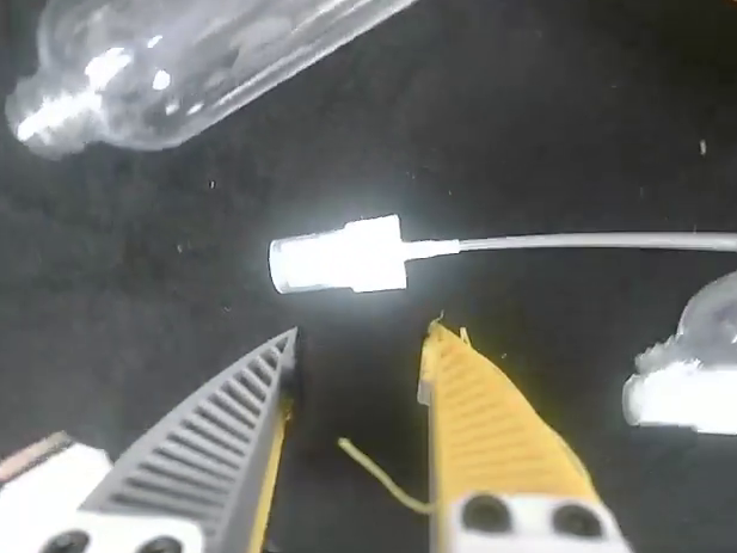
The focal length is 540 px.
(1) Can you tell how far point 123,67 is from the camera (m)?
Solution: Around 0.12 m
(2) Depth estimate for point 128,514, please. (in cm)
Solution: Around 8 cm
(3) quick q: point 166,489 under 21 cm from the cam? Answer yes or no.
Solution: Yes
